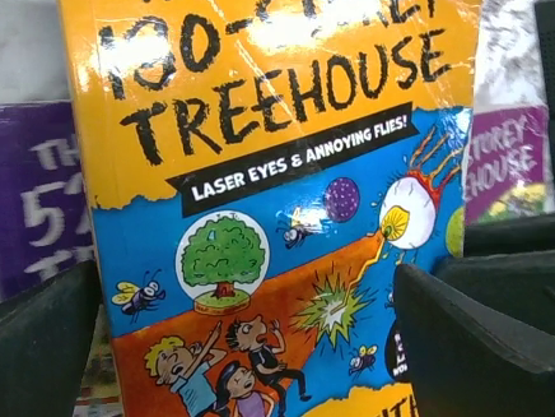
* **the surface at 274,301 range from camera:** 15.2 cm.
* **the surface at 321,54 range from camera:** 14.5 cm.
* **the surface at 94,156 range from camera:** 12.4 cm.
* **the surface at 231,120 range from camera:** 13.6 cm.
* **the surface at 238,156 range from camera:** 13.8 cm.
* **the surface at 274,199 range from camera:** 14.6 cm.
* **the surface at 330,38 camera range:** 14.6 cm.
